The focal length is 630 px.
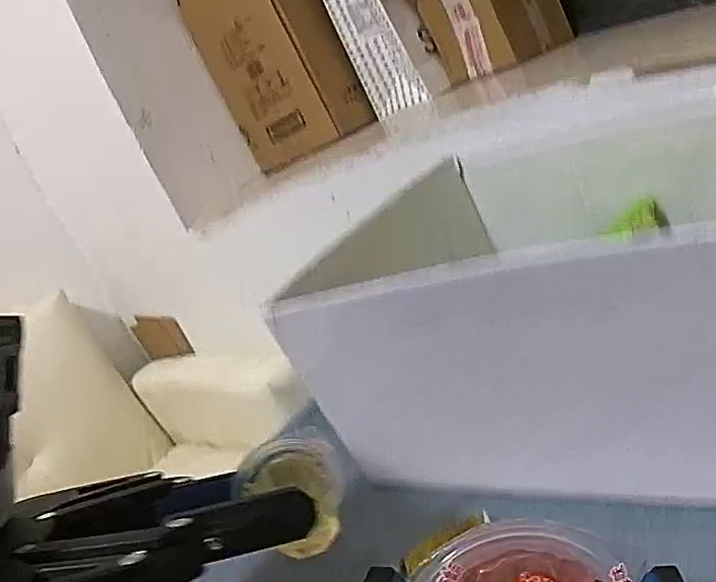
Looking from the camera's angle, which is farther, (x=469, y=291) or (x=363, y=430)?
(x=363, y=430)

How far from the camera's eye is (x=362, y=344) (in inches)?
10.88

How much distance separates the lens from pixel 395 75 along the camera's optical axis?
920 millimetres

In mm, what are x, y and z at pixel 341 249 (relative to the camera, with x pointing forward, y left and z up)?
(361, 10, 24)

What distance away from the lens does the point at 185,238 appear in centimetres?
104.2

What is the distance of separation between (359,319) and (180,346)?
1.123 m

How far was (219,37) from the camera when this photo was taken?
0.988 metres

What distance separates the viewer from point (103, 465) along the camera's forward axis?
126.7 cm

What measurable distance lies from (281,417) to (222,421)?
8.59 inches

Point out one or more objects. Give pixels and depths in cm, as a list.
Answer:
- cream sofa (125,413): 132.2 cm
- yellow cup (299,476): 21.7 cm

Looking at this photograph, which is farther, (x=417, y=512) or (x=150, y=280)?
(x=150, y=280)

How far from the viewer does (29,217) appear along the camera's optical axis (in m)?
1.370

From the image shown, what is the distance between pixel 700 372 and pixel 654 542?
77mm

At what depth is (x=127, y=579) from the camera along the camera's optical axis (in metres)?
0.158

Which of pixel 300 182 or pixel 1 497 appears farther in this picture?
pixel 300 182

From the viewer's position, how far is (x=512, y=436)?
253 millimetres

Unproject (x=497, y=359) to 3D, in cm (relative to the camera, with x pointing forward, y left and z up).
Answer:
(23.2, -5.3, -2.6)

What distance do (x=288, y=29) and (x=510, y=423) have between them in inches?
31.90
